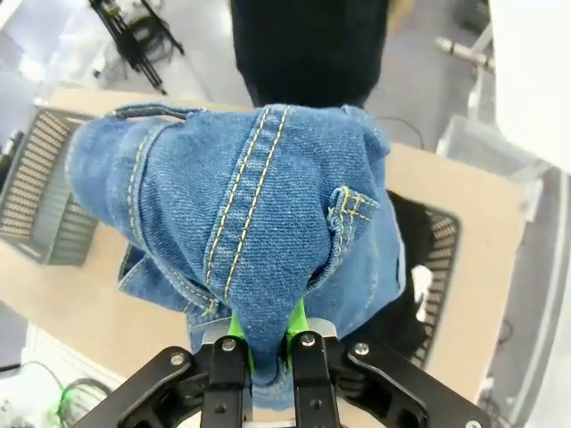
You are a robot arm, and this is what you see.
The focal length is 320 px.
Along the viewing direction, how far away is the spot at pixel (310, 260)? roughly 100 millimetres
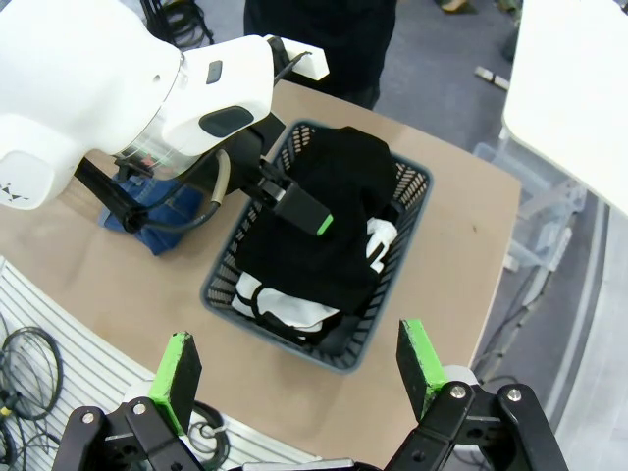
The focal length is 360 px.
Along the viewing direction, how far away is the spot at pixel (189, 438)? roughly 623 millimetres
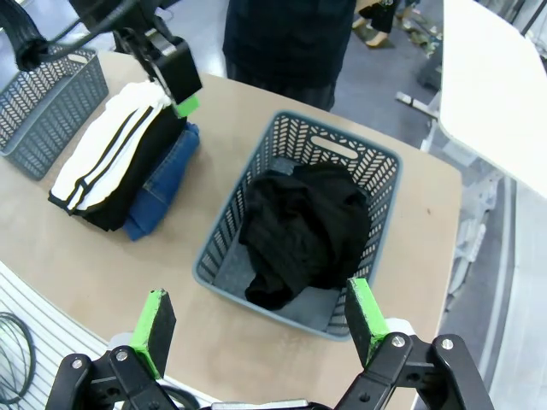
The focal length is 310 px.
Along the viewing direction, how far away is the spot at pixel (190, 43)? roughly 1956 millimetres
